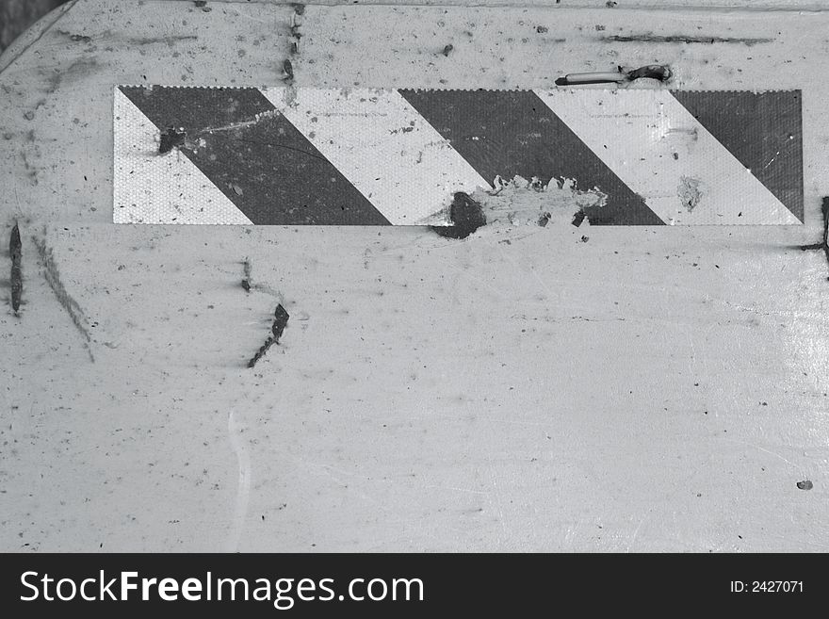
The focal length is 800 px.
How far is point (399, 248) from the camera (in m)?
0.818
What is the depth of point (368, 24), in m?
0.815
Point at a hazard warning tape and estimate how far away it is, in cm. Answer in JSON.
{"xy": [453, 152], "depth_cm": 81.7}
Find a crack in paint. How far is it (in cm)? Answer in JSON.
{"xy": [684, 39], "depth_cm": 82.6}
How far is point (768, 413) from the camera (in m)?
0.829
